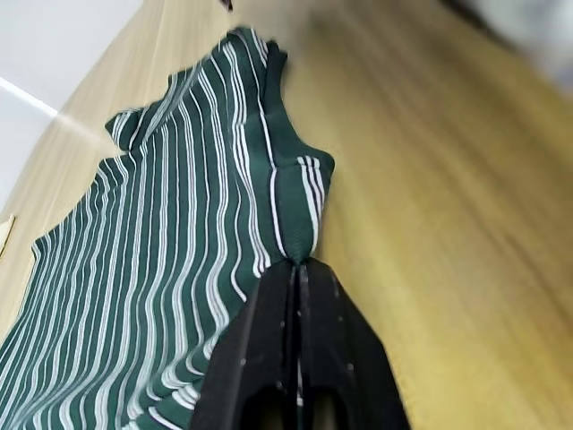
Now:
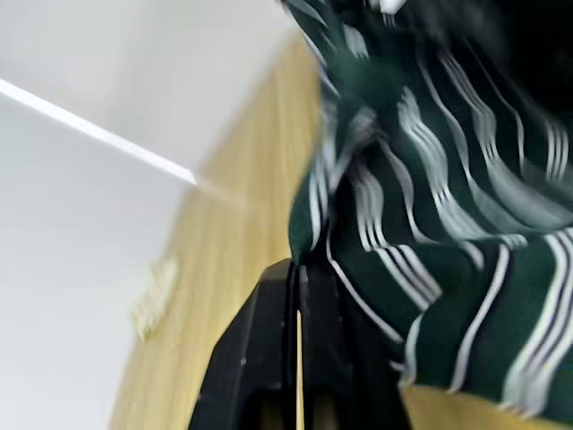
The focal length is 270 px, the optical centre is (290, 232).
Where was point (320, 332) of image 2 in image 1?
on the gripper
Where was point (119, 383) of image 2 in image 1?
out of view
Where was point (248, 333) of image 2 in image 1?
on the gripper
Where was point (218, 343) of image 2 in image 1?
on the gripper
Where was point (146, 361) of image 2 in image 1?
out of view
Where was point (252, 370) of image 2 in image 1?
on the gripper
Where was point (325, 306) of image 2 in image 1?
on the gripper
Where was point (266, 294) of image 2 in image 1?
on the gripper
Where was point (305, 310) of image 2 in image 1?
on the gripper
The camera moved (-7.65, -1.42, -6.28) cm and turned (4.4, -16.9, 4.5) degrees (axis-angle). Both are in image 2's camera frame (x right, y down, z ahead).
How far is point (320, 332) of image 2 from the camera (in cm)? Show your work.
In image 1: it moves with the camera, so can't triangulate
Depth ≈ 6.3 cm
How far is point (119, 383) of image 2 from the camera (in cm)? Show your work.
In image 1: out of view, so can't triangulate
Depth ≈ 68.1 cm
